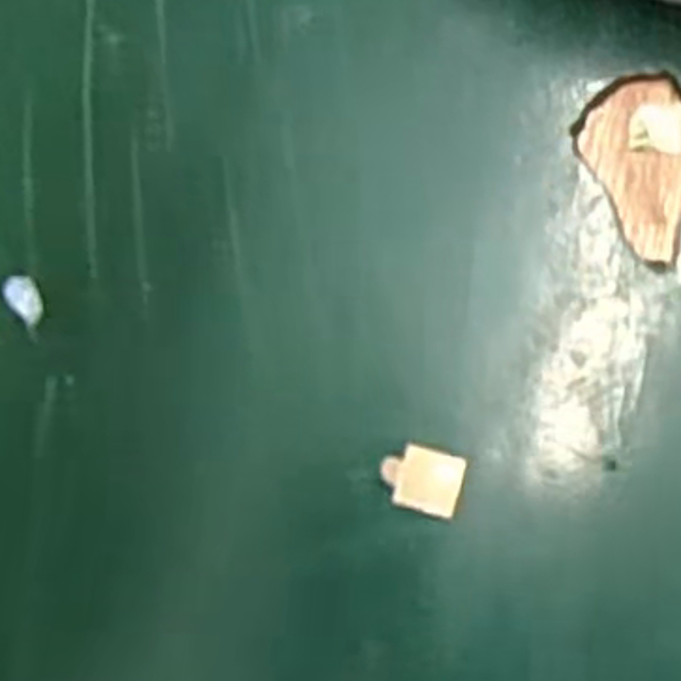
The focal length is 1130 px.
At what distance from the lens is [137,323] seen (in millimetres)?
124

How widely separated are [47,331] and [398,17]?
5.4 cm

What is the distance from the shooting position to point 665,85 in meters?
0.129

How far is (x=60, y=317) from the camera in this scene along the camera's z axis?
12.4 centimetres

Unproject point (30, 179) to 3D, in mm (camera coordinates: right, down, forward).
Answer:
(-34, -18, 128)

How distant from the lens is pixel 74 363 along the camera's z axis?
123 millimetres

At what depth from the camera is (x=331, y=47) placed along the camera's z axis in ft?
0.439

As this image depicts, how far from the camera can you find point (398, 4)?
0.135 metres

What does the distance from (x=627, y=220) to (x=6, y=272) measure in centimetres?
6.8

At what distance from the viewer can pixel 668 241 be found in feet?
0.402

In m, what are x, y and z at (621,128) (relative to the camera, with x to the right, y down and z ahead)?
(0.032, -0.024, 0.128)

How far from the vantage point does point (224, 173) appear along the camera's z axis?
0.130 metres

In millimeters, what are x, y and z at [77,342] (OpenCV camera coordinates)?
(-28, 0, 123)

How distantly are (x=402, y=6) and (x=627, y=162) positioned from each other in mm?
33

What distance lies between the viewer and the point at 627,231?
0.406ft

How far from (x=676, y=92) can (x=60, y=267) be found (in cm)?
7.2
